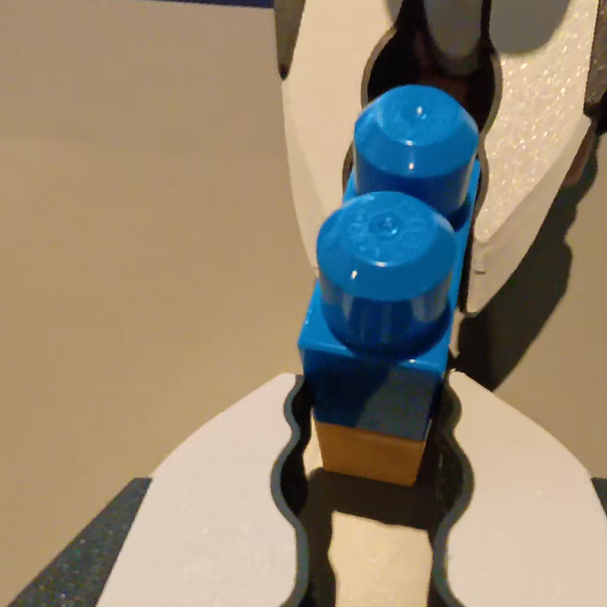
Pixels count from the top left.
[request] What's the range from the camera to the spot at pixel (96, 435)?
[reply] 7.4 inches
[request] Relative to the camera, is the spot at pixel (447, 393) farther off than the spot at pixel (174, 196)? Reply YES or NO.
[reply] NO
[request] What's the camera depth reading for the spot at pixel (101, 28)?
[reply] 13.1 inches
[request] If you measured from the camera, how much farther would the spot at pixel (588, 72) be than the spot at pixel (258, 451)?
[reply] 1.7 inches
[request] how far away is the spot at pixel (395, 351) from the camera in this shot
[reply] 4.2 inches
